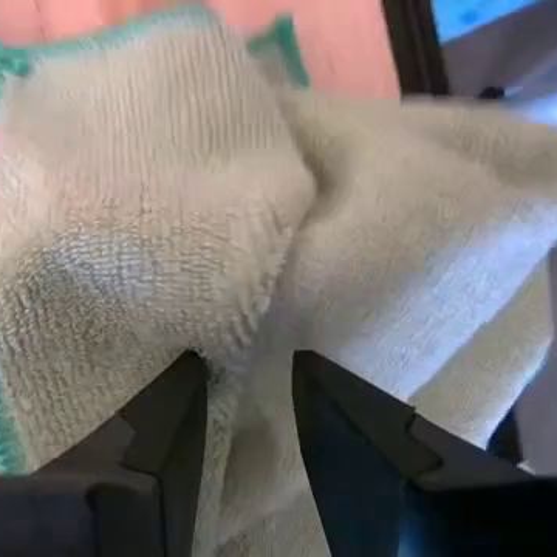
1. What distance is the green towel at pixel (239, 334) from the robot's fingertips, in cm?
1.4 cm
